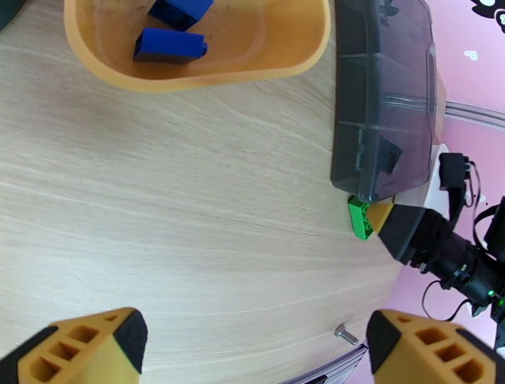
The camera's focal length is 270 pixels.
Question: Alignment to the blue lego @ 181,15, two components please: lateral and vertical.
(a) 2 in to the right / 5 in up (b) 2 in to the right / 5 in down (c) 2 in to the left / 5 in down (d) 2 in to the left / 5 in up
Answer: d

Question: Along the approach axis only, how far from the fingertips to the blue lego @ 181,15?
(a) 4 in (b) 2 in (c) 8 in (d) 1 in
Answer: a

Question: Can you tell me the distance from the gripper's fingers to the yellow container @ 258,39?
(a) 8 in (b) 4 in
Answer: a

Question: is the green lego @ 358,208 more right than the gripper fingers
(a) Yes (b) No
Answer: a

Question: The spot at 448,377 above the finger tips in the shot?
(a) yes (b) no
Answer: b

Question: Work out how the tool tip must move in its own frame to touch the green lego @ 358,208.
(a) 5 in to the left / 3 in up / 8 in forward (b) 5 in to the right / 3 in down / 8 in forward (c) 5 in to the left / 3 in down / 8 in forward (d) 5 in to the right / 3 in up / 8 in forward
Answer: b

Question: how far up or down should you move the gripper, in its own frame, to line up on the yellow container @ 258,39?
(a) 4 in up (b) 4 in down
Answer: a

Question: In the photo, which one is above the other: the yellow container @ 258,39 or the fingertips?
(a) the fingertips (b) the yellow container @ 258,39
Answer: b

